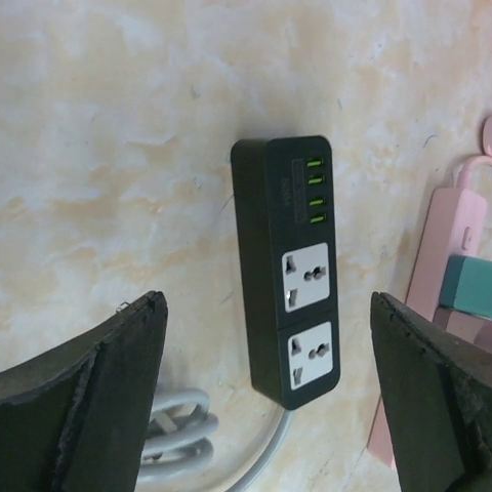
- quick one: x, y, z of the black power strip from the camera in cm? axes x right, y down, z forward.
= (0.8, -4.1, 23.0)
